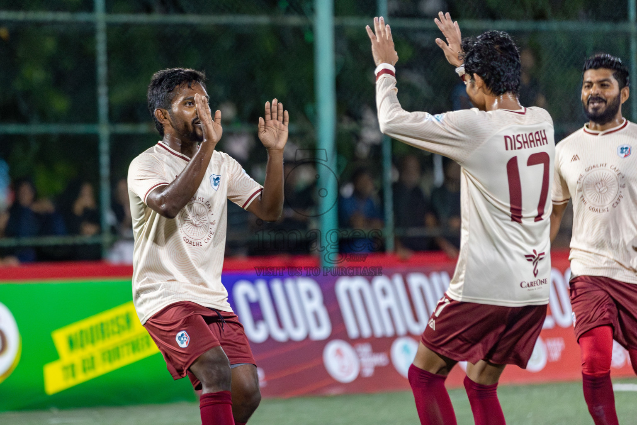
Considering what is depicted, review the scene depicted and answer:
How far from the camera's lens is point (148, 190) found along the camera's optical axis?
27.5 ft

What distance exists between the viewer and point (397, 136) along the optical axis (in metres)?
8.28

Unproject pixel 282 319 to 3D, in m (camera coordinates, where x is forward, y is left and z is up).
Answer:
(15.09, 0.32, -0.97)

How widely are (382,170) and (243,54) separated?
1988 mm

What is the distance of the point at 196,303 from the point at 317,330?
6736mm

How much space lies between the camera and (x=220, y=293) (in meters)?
8.85

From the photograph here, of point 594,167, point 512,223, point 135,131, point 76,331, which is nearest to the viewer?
point 512,223

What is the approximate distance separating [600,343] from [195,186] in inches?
114

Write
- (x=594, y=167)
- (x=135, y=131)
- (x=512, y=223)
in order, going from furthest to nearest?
1. (x=135, y=131)
2. (x=594, y=167)
3. (x=512, y=223)

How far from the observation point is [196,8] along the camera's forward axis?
677 inches

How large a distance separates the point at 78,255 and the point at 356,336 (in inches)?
130

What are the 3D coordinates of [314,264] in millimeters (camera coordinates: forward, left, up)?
(16328, 43, -506)

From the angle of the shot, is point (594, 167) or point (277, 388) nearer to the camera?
point (594, 167)

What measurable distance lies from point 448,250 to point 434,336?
30.5 feet

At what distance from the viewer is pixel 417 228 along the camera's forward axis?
1809cm

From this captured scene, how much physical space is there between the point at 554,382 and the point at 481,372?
7.41m

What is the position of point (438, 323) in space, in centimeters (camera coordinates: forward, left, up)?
(855, -61, -57)

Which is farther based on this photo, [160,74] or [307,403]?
[307,403]

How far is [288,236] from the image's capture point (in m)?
17.3

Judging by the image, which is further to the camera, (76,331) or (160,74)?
(76,331)

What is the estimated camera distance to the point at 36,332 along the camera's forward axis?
1416 centimetres

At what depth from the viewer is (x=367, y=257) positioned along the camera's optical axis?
16516 millimetres

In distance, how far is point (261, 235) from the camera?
17437 mm
